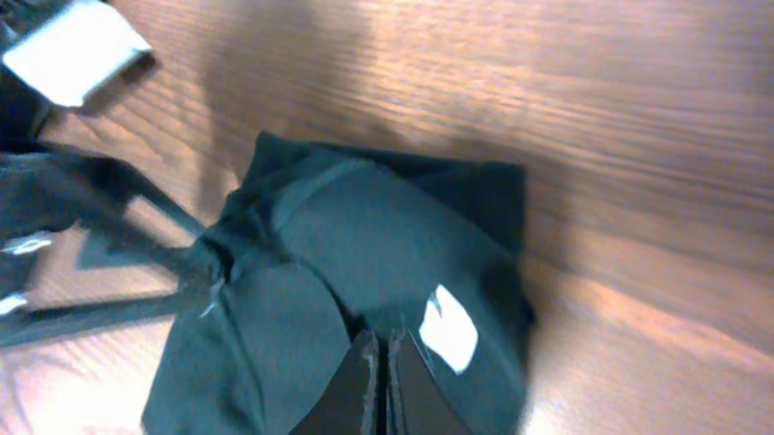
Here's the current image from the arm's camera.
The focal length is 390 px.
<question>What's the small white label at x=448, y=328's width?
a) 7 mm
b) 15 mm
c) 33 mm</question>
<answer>c)</answer>
